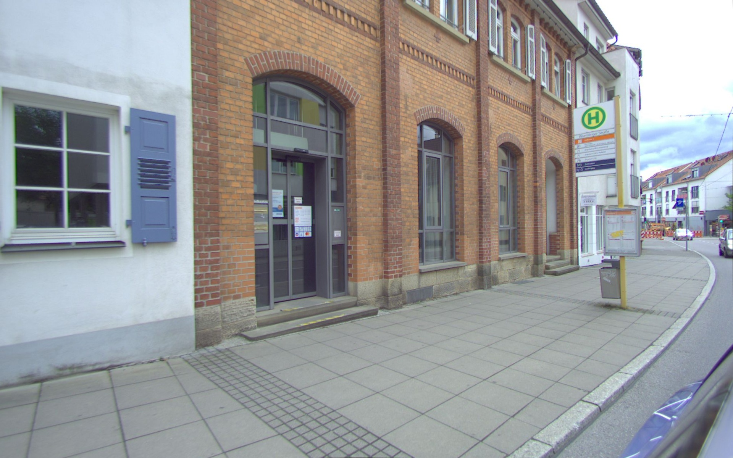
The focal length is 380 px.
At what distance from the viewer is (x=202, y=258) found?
4.49 meters

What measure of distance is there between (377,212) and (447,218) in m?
3.01

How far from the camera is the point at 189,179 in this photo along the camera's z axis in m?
4.31

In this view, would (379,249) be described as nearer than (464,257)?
Yes

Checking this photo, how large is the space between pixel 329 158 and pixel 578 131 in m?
5.26

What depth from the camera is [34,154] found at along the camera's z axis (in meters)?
6.75

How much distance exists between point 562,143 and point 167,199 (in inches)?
529

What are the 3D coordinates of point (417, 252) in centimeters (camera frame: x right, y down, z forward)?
(111, 53, 756)

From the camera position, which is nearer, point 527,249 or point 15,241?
point 15,241

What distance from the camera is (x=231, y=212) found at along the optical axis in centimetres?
487

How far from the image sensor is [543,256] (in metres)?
11.7

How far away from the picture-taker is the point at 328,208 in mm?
6326

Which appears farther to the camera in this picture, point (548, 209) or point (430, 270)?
point (548, 209)

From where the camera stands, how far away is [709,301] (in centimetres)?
789

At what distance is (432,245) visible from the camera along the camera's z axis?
8.95 meters

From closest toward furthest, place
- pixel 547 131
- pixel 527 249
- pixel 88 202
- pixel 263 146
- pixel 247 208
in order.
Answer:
pixel 88 202 < pixel 247 208 < pixel 263 146 < pixel 527 249 < pixel 547 131

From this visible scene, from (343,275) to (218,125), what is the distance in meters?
3.15

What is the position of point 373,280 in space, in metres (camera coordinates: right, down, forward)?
(0.21, 0.95, 6.68)

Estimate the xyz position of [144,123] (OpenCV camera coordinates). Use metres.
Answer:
(-2.25, -1.01, 3.93)

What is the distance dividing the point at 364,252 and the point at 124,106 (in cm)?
396

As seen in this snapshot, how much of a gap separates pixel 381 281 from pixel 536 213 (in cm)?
716

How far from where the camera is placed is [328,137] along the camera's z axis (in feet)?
20.6

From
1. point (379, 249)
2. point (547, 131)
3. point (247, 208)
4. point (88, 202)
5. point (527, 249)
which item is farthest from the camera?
point (547, 131)
